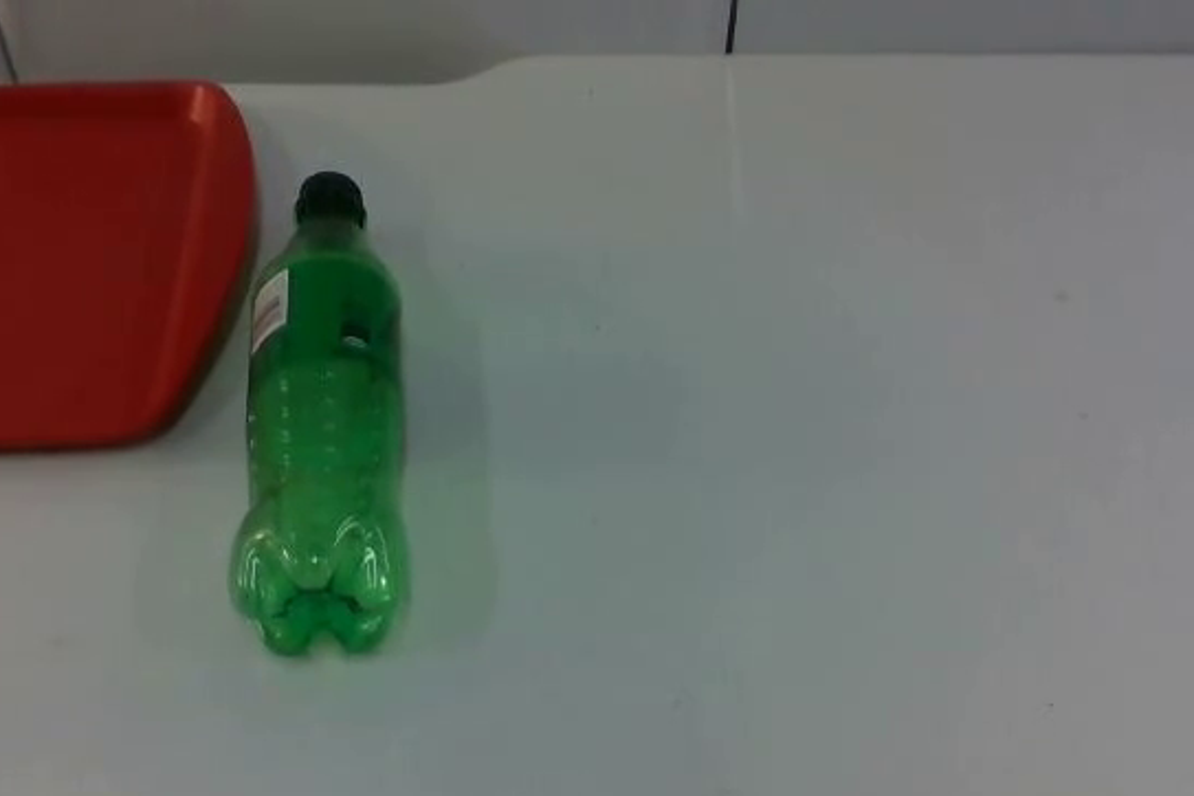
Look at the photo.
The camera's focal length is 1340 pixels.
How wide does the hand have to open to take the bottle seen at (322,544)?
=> Roughly 5.7 centimeters
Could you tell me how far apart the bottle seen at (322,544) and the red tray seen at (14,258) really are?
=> Roughly 27.4 centimeters
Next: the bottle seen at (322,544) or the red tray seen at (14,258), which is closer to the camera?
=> The bottle
